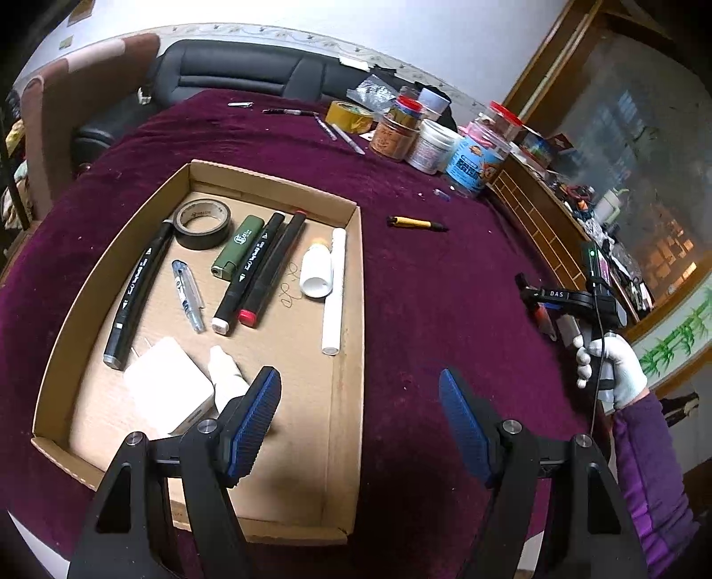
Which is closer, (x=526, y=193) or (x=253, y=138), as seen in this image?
(x=253, y=138)

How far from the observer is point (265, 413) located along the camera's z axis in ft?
0.306

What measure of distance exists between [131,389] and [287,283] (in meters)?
0.153

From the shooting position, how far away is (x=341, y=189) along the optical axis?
360mm

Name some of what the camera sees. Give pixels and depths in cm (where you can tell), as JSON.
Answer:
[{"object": "white charger", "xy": [167, 385], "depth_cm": 12.5}, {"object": "shallow cardboard tray", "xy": [343, 356], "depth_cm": 19.8}, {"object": "black chair", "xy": [240, 71]}, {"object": "clear pen", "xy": [189, 296]}, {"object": "green lighter", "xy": [238, 247], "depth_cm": 21.6}, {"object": "yellow tape roll", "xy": [349, 116], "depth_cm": 49.8}]

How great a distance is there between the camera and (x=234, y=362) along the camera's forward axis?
16.0 centimetres

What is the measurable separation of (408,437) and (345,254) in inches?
6.96

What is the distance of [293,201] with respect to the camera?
0.275 m

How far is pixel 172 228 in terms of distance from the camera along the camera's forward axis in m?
0.205

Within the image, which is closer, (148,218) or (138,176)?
(148,218)

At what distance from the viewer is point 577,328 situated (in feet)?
1.197

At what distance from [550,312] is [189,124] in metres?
0.719

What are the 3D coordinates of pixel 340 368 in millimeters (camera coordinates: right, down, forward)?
(-12, 49, 194)

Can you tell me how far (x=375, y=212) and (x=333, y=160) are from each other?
5.48 inches

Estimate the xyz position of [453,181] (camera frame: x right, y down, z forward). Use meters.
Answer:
(0.209, -0.257, 0.526)

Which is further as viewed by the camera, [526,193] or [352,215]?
[526,193]

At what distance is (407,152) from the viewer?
19.83 inches

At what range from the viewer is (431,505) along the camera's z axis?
162 mm
